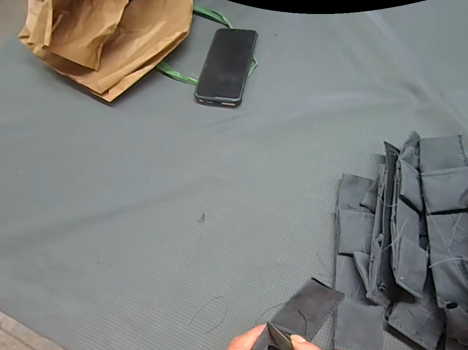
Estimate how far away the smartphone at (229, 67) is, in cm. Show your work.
Opposite edges: (236, 29), (217, 105)
Real span parallel to the image plane ≈ 13.3 cm
Span in pixels = sqrt((236 - 217)^2 + (105 - 29)^2) = 78 px
Focal length ≈ 270 px
Distance from the camera = focal length * real span / span in pixels = 270 * 13.3 / 78 = 46.0 cm
